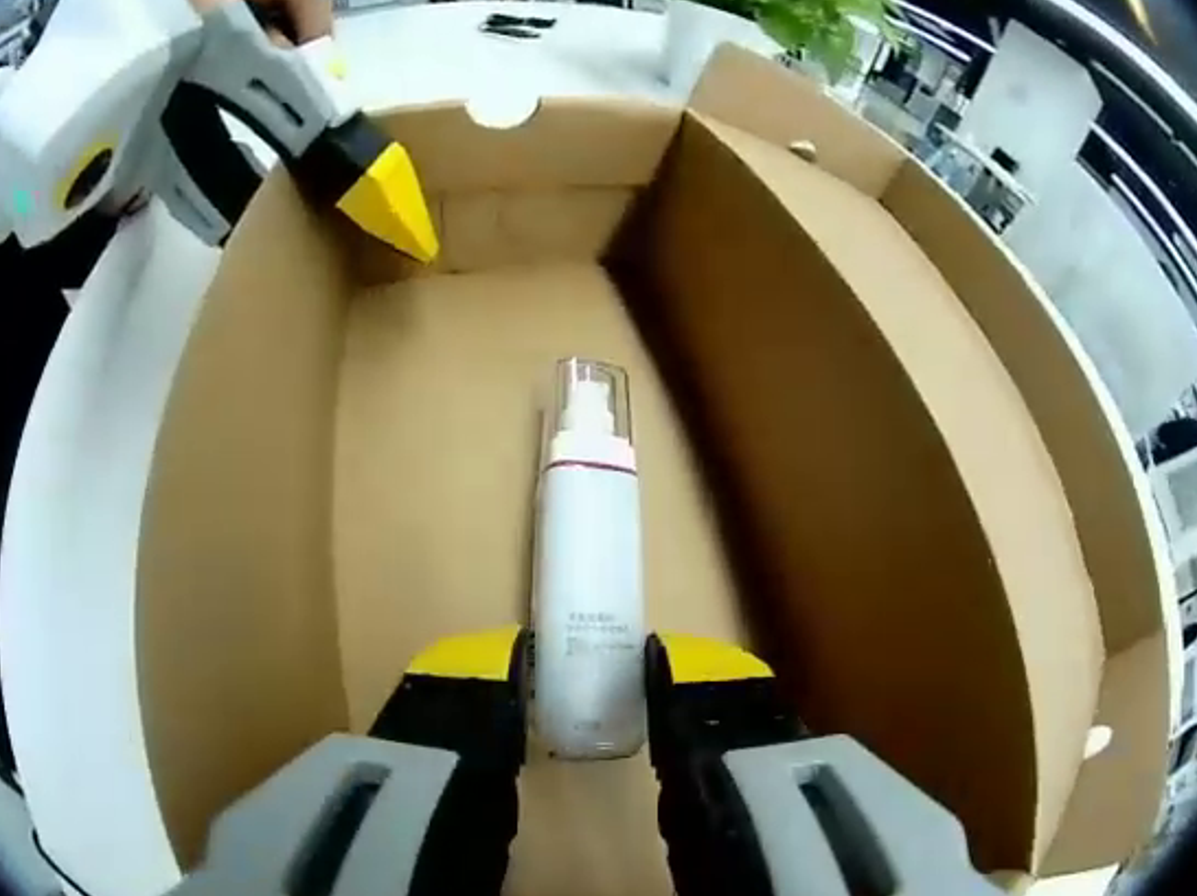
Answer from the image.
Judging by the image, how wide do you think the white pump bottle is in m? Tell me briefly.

In reality, the white pump bottle is 0.029 meters wide.

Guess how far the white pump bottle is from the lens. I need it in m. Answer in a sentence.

By my estimate, the white pump bottle is 0.110 meters from the camera.

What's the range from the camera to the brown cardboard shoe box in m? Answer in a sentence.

From the viewpoint of this photo, the brown cardboard shoe box is 0.097 meters away.

